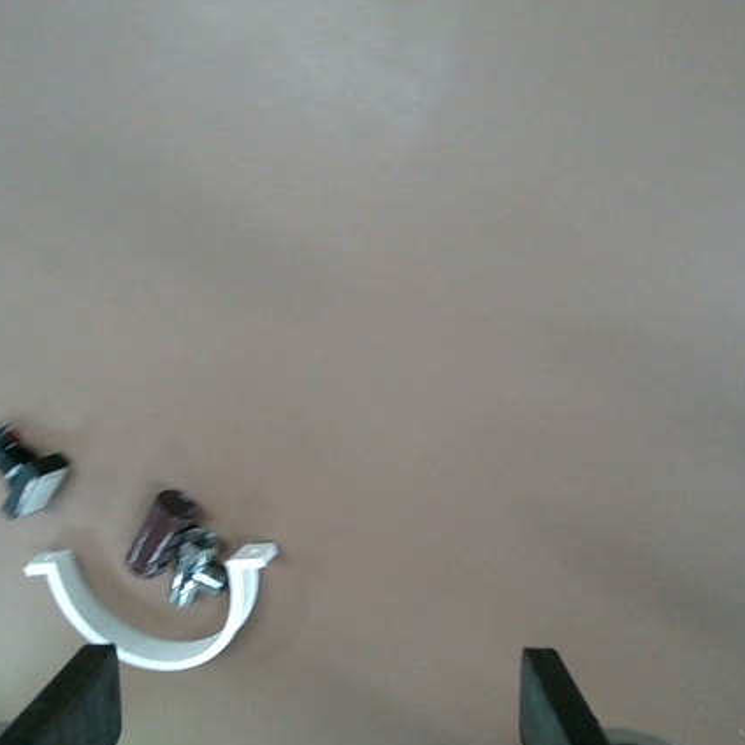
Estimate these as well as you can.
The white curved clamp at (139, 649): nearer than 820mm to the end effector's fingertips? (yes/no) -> yes
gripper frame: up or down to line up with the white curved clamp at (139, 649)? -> down
